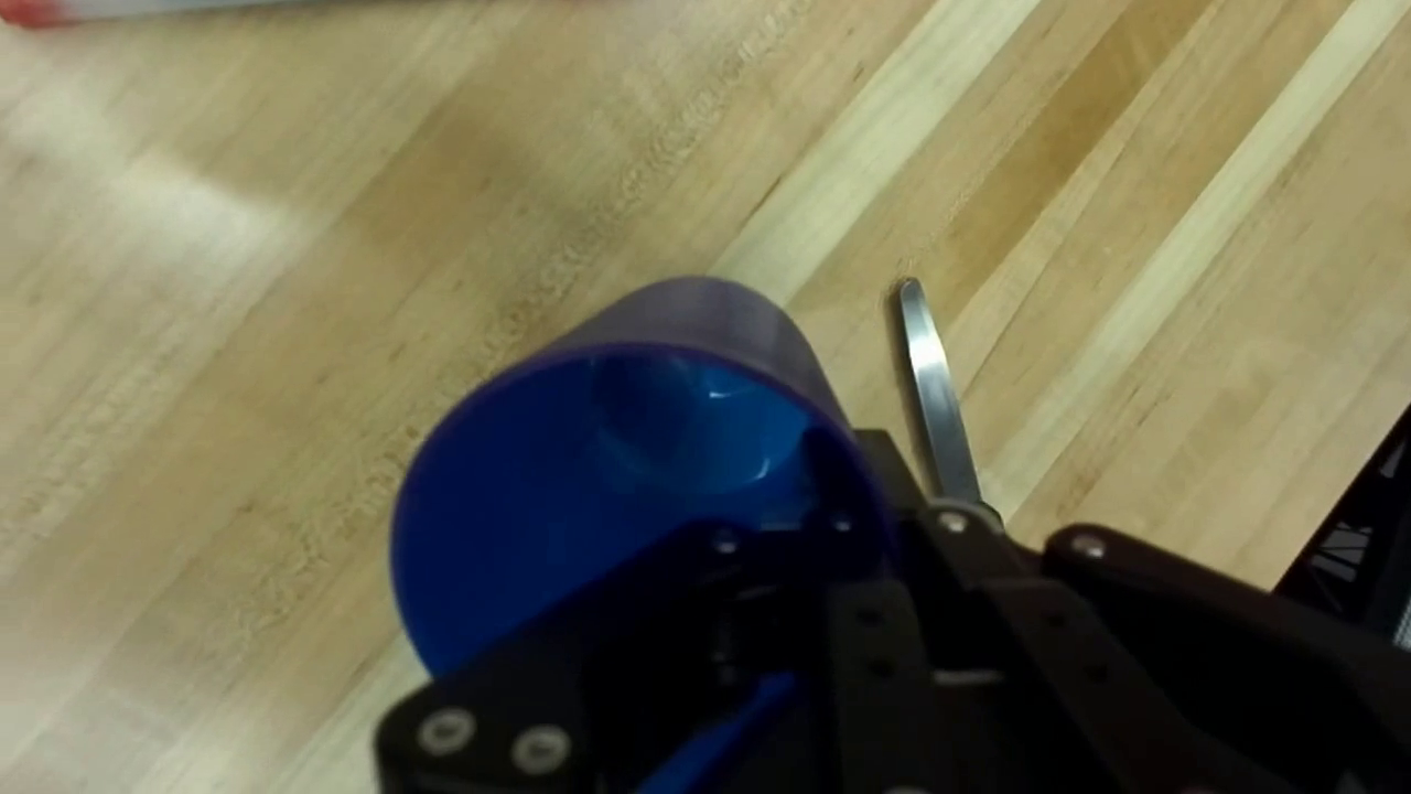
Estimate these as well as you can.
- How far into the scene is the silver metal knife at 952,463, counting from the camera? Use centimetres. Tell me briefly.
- Around 28.1cm.
